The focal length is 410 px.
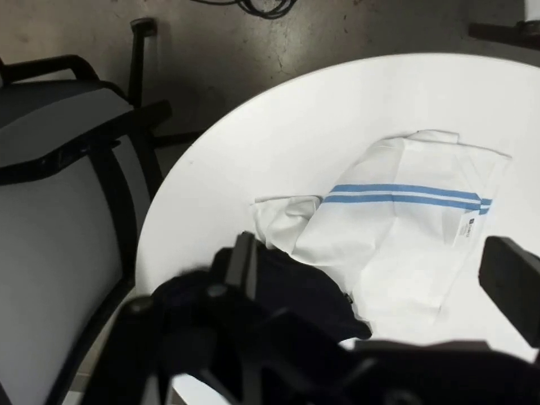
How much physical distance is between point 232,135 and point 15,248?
35.8cm

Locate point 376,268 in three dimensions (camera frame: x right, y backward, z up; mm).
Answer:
(164, -631, -101)

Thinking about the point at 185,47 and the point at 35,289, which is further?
the point at 185,47

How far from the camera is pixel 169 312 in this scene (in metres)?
0.108

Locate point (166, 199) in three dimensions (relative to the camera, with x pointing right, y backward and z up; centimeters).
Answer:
(-16.6, -67.4, 0.4)

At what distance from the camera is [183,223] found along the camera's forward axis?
0.685 meters

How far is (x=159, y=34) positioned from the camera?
4.414 ft

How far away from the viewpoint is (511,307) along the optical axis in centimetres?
13.6

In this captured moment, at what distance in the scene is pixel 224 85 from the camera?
1.361 meters

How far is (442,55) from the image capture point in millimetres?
491

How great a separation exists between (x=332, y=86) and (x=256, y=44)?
0.823 metres

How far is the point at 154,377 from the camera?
8.6cm

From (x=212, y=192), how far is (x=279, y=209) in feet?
0.357

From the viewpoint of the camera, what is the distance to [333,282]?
0.589 m

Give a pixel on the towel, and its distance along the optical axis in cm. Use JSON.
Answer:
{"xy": [395, 235], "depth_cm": 60.0}

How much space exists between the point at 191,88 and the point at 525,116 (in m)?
1.101

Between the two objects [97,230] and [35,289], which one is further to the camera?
[97,230]

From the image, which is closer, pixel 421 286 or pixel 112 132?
pixel 421 286
